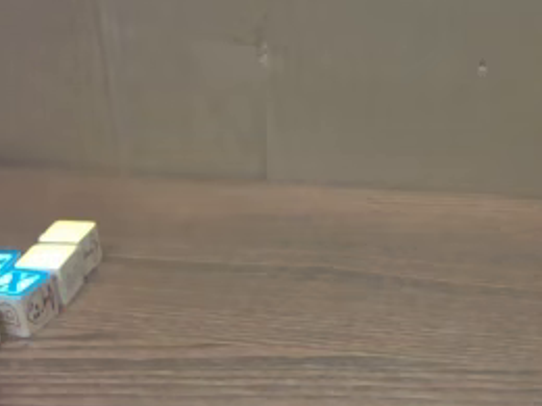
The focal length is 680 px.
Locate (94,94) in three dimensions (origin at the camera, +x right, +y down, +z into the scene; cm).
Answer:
(-15.9, -10.1, 67.2)

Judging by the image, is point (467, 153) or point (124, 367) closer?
point (124, 367)

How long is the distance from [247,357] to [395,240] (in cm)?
17.7

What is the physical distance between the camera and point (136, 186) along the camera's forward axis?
0.662 m

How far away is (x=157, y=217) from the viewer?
1.959 ft

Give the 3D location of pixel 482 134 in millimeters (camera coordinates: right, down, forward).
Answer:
(190, -62, 585)

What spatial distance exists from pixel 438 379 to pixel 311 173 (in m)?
0.301

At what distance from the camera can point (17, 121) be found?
70.7cm

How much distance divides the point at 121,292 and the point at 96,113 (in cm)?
24.7

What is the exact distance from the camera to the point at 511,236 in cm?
52.9

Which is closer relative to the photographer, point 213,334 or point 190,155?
point 213,334

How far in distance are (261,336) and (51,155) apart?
37.2 cm

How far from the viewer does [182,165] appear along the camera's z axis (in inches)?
26.70

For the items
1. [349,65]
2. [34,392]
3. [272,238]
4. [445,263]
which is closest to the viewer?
[34,392]

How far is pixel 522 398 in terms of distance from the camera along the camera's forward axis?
358 millimetres

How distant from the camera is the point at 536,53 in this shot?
54.5cm

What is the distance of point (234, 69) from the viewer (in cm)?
62.5

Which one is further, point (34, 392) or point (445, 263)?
point (445, 263)

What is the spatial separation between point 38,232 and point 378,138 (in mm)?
295

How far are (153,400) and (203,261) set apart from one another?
154 mm

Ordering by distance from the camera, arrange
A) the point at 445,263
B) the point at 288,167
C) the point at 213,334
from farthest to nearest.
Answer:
the point at 288,167, the point at 445,263, the point at 213,334

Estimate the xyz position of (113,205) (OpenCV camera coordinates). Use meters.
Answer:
(-0.133, 0.002, 0.624)

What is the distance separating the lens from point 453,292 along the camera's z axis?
460 mm
